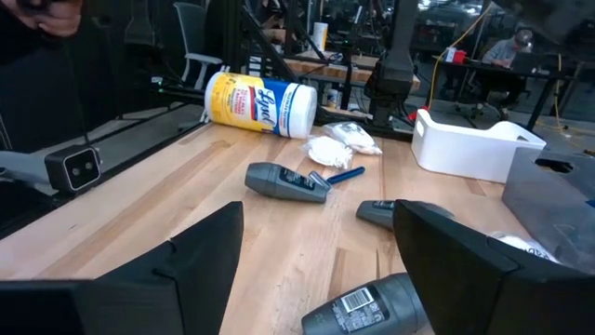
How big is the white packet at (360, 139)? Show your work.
Physical size ≈ 10.6 cm
Edge pixels: (333, 124), (381, 151)
Apparent size = √((381 - 333)² + (151 - 124)²) = 55 px
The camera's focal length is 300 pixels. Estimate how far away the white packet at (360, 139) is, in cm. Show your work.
Distance from the camera = focal length × physical size / apparent size = 300 × 10.6 / 55 = 57.8 cm
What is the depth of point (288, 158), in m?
0.534
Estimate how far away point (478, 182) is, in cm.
52.6
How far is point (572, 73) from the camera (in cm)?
346.0
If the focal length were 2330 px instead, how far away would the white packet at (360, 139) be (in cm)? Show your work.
Distance from the camera = focal length × physical size / apparent size = 2330 × 10.6 / 55 = 449.1 cm
